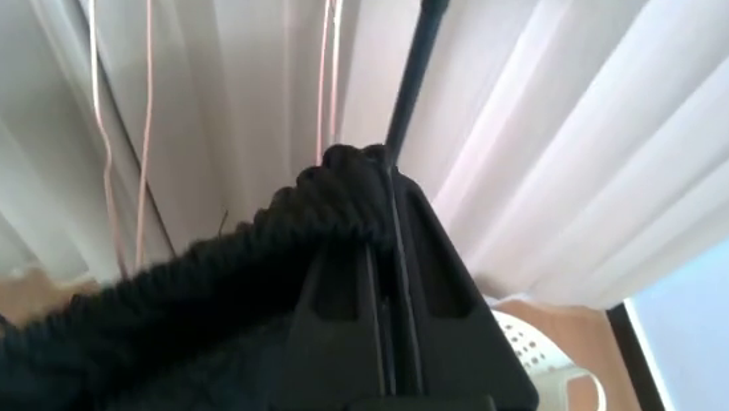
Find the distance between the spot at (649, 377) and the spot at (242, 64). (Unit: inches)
56.3 inches

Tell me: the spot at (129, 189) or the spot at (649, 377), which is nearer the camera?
the spot at (129, 189)

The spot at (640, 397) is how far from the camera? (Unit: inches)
52.8 inches

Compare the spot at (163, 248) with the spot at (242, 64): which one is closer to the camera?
the spot at (242, 64)

